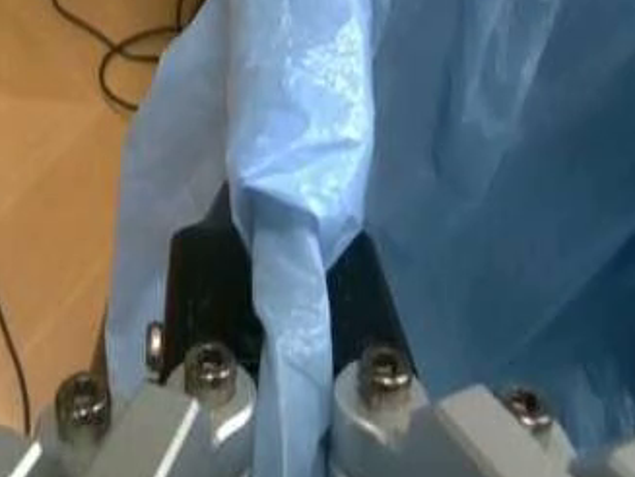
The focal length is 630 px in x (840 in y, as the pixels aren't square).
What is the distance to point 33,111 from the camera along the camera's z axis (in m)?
0.90

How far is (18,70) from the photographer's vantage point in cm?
91.2

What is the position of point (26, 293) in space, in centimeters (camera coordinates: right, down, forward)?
(-39.5, 5.8, 81.1)

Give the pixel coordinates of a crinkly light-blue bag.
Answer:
(525, 132)

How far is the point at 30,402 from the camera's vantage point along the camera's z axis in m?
0.77

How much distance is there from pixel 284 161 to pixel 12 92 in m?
0.93

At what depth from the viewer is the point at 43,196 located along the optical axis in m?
0.86

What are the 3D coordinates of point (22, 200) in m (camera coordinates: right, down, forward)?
(-0.422, -0.040, 0.850)

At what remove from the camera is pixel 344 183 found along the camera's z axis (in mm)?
111

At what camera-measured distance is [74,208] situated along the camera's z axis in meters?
0.88

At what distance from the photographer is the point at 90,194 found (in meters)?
0.89

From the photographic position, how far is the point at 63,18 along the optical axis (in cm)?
97.4
